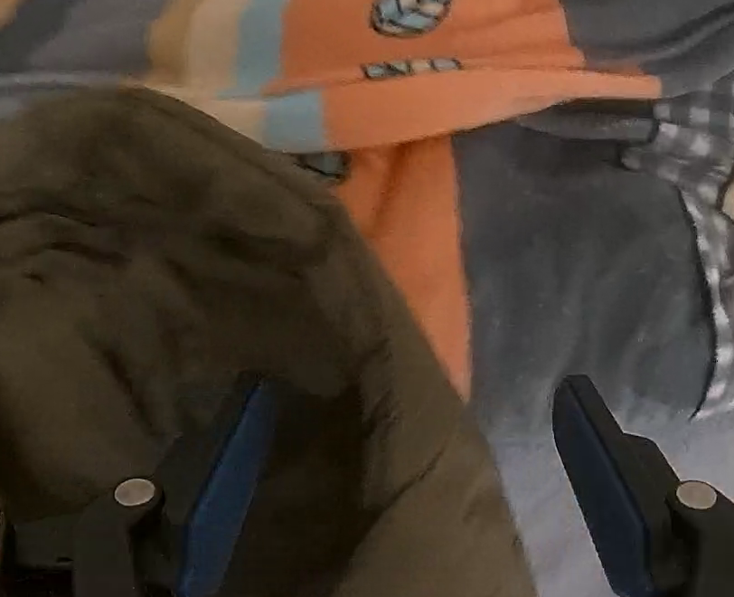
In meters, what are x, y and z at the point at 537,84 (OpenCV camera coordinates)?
(0.095, -0.119, 0.285)

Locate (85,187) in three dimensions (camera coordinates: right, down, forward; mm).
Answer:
(-104, -38, 184)

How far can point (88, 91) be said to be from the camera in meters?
0.171

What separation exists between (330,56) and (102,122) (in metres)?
0.174

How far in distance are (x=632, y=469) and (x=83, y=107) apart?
19.3 centimetres

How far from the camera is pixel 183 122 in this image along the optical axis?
0.530 ft

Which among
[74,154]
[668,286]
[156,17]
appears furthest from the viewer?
[156,17]

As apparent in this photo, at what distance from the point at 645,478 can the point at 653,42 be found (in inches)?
11.48

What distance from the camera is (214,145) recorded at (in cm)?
15.9

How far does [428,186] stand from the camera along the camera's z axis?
27.8 centimetres

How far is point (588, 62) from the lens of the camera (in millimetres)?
282

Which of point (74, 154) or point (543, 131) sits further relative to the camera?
point (543, 131)

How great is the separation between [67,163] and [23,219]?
0.032 metres

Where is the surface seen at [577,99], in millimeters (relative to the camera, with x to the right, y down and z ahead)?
(119, -112, 287)

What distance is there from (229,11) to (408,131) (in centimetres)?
17.4

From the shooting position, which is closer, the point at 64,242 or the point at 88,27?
the point at 64,242

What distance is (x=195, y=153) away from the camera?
161mm

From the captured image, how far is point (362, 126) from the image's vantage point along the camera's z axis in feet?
0.945

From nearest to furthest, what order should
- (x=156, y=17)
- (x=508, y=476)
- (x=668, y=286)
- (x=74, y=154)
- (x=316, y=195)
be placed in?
1. (x=316, y=195)
2. (x=74, y=154)
3. (x=668, y=286)
4. (x=508, y=476)
5. (x=156, y=17)

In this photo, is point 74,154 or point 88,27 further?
point 88,27

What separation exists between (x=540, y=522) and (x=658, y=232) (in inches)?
6.40

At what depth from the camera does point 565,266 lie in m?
0.256

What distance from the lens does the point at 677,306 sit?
23.9 cm
